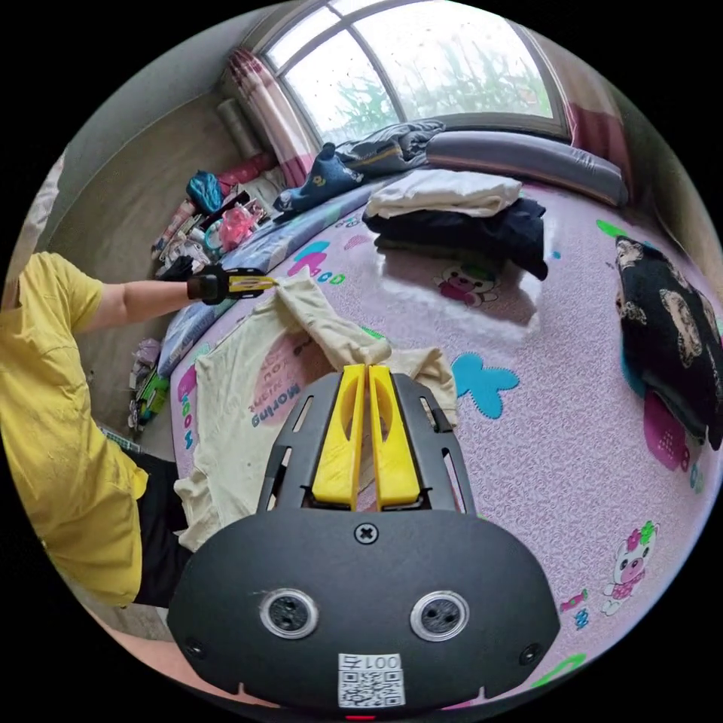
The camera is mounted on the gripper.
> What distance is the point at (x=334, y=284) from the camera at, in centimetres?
Looks like 47.2 cm.
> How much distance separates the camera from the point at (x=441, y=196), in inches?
I'd estimate 11.6 in.
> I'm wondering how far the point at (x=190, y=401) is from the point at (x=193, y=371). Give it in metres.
It comes to 0.124 m.
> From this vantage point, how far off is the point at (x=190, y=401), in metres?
Roughly 0.458 m.
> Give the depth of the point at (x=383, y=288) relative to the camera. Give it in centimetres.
Around 40.3 cm.
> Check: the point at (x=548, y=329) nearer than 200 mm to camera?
No.
